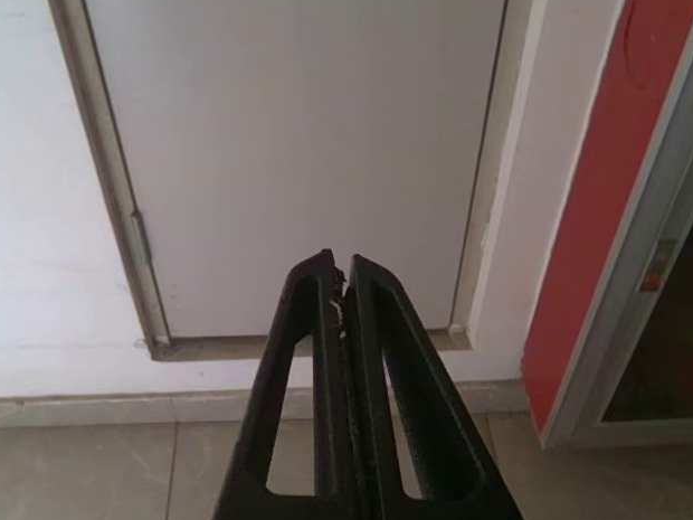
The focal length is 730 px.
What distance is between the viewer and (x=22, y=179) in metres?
0.97

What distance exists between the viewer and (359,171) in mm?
1040

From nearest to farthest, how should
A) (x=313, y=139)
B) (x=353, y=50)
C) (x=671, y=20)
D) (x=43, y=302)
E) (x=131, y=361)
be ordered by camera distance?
(x=671, y=20), (x=353, y=50), (x=313, y=139), (x=43, y=302), (x=131, y=361)

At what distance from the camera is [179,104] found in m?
0.94

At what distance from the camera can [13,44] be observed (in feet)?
2.74

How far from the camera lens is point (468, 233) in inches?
44.79

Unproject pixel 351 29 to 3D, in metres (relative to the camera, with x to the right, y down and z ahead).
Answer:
(0.003, -0.275, 0.894)

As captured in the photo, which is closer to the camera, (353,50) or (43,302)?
(353,50)

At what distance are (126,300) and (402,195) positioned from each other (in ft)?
1.53

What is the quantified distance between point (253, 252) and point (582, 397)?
536 mm

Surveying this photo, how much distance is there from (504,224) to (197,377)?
60.4 cm

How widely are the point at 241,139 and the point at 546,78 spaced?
0.39 metres

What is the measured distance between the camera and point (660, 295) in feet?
3.07

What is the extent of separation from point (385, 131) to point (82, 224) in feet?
1.48

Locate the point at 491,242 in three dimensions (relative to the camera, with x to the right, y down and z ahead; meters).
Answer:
(0.212, -0.026, 1.113)

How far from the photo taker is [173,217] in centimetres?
107.4

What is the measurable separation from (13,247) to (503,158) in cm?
72.3

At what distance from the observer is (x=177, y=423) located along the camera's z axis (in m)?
1.36

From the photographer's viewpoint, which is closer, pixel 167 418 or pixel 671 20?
pixel 671 20

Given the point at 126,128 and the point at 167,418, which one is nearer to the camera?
the point at 126,128

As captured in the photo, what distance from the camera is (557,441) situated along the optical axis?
1.17 m

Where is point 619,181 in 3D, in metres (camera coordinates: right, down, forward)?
(0.313, -0.089, 0.878)

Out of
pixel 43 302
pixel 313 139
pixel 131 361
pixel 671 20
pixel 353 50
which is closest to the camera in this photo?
pixel 671 20
